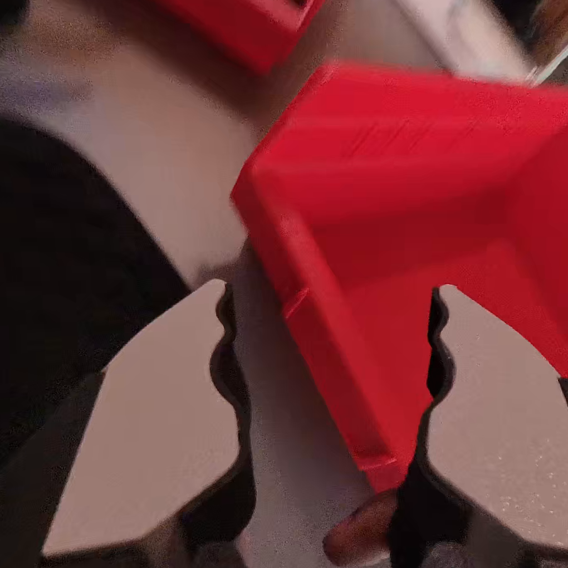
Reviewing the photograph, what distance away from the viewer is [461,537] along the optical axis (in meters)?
0.063

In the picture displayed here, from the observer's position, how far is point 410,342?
0.264 m

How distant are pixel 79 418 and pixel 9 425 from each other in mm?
86

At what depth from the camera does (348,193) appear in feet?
0.842

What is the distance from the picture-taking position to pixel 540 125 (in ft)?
1.024

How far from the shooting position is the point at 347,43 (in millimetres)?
391

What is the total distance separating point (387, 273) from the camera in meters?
0.284

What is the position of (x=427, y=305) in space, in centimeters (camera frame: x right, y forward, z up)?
(9.7, 28.6, -1.5)

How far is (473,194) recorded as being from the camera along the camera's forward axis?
35.6cm

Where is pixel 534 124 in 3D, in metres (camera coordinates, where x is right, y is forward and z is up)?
(0.179, 0.305, 0.111)

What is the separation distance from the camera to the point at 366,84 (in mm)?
190

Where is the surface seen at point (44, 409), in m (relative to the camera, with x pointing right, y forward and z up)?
(-0.077, 0.156, -0.042)

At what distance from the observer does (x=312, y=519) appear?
0.636ft
